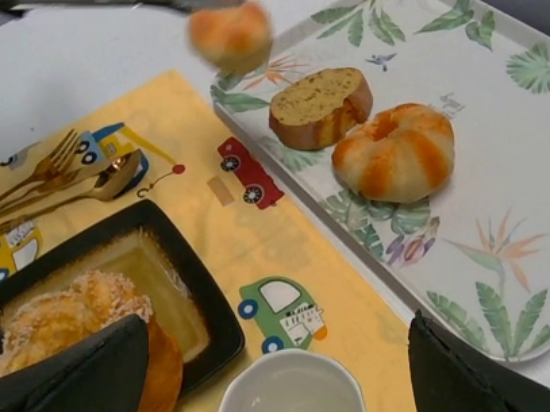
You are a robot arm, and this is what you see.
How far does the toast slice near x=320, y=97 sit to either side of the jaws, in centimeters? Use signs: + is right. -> 2.4
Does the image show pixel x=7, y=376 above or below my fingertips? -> Below
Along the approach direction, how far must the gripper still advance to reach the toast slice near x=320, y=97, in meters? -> 0.386
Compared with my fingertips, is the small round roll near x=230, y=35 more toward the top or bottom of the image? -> Top
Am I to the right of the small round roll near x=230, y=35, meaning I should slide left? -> Yep
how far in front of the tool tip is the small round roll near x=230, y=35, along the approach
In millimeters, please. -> 314
